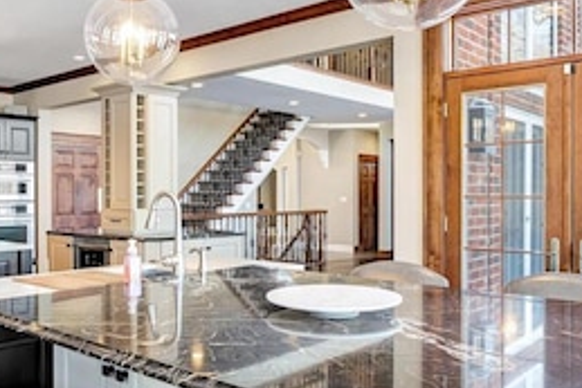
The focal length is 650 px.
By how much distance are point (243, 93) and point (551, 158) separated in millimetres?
4731

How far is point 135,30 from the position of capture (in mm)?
2585

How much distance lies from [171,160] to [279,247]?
3802mm

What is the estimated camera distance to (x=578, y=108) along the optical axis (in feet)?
12.4

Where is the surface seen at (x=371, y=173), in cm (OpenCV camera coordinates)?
(163, -41, 1358)

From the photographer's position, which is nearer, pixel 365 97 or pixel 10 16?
pixel 10 16

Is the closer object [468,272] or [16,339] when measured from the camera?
[16,339]

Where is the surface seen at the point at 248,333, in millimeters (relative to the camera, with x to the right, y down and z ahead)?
(-108, 342, 1591)

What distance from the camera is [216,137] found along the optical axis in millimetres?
11432

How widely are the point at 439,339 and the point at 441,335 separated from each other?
5 centimetres

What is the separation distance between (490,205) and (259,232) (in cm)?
617

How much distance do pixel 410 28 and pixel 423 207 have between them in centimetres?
243

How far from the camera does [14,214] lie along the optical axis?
765 cm

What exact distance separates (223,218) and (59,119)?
8.37 ft

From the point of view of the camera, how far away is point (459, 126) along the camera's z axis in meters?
4.25

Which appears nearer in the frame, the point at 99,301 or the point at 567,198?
the point at 99,301

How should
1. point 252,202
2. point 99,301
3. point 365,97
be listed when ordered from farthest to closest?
point 252,202 → point 365,97 → point 99,301

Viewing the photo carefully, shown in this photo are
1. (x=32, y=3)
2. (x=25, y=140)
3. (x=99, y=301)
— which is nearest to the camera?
(x=99, y=301)

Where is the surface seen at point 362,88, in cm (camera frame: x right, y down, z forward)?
(97, -145, 913)

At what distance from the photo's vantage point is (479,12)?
4.22 meters

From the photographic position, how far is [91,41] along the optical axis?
2.64m

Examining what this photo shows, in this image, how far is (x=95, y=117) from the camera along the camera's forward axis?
9.02 metres

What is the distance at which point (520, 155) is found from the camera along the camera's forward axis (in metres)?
4.02
